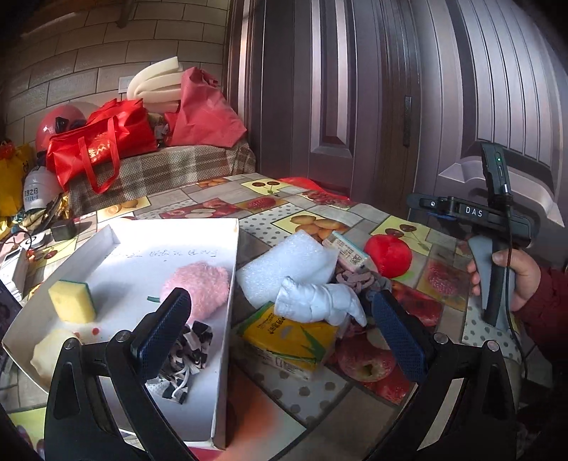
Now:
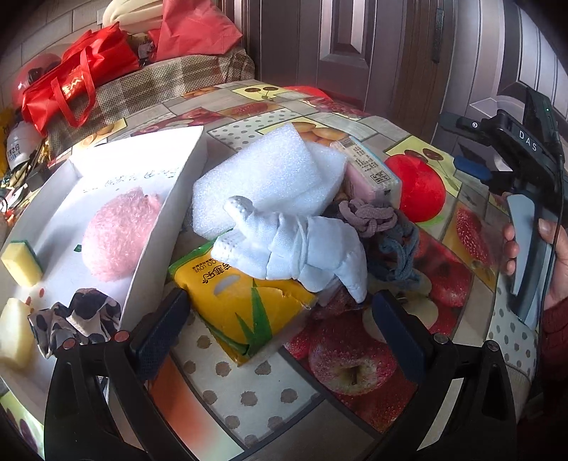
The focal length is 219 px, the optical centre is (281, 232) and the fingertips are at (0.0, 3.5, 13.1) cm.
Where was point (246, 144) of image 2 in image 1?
[268, 236]
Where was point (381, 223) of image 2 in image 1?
[364, 282]
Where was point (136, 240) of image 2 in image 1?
[213, 295]
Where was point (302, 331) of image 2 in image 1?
[333, 348]
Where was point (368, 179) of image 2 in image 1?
[348, 262]
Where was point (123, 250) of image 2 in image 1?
[205, 300]
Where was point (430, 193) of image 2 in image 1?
[400, 258]
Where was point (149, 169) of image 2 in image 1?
[191, 248]
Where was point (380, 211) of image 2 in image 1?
[362, 276]
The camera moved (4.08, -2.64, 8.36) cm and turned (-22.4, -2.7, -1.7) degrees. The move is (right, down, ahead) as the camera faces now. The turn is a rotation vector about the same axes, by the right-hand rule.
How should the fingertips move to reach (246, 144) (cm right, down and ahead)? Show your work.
Match in image 1: (268, 236)
Lens distortion: too large to triangulate
Depth by eye ≈ 27.4 cm
Right of the camera ≈ -4.6 cm
Down from the camera ≈ -11.7 cm
From the fingertips = (right, down, depth) − fingertips = (-4.6, -11.7, 27.4) − (0.0, 3.5, 13.1) = (-4.6, -15.2, 14.3) cm
Would the fingertips close on that exact spot? no
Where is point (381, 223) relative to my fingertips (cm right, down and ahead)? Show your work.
Match in image 1: (364, 282)
Lens distortion: too large to triangulate
Depth by eye ≈ 11.9 cm
Right of the camera ≈ 5.9 cm
Down from the camera ≈ -0.5 cm
From the fingertips = (right, down, depth) − fingertips = (5.9, -0.5, 11.9) − (0.0, 3.5, 13.1) = (5.9, -4.0, -1.2) cm
Would the fingertips close on that exact spot? no
